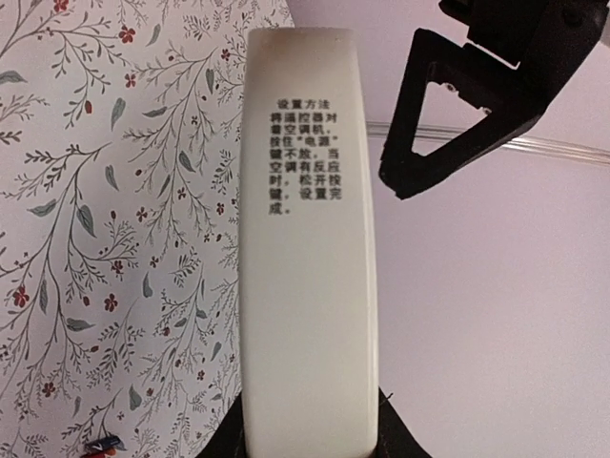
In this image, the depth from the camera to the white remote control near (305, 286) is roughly 0.063 m.
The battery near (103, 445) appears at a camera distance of 0.237 m.
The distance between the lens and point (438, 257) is 0.644 m.
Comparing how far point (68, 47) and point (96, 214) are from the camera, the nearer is point (68, 47).
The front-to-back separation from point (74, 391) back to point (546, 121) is 0.393 m.
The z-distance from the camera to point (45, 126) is 0.185 m.
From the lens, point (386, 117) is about 0.793 m away.
